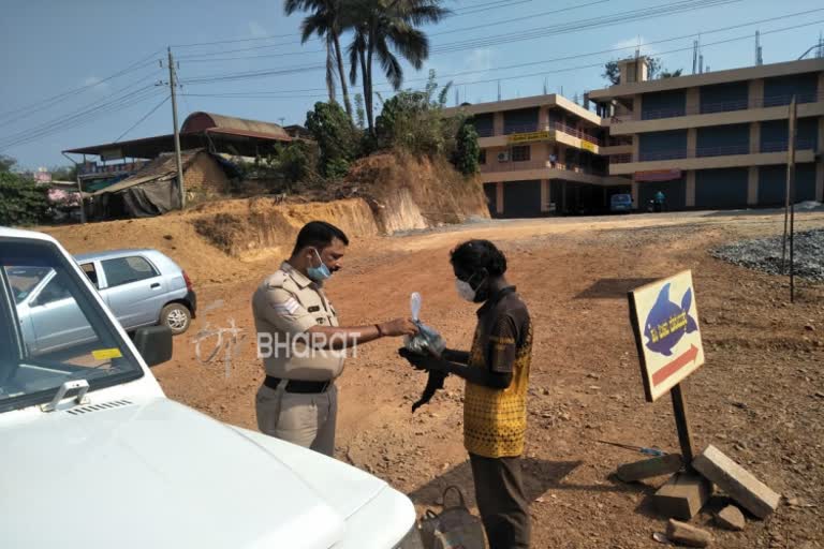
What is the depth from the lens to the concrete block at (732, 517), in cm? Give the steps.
Edges: (715, 517), (744, 517)
True size across the line of sight ≈ 16.9 cm
Size in pixels = 744 - 715 = 29 px
Focal length ≈ 560 px
Depth = focal length × true size / size in pixels = 560 × 16.9 / 29 = 326.3 cm
